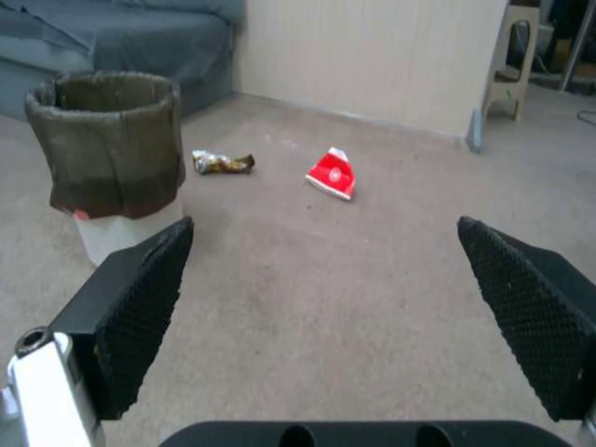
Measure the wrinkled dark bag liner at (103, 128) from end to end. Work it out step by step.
Real size ≈ 28.0 cm
Opposite edges: (100, 72), (110, 215)
Apparent size = √((110 - 100)² + (215 - 72)²) = 143 px
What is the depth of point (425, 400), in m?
0.447
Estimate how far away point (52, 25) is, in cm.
95.6
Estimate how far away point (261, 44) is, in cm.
157.3
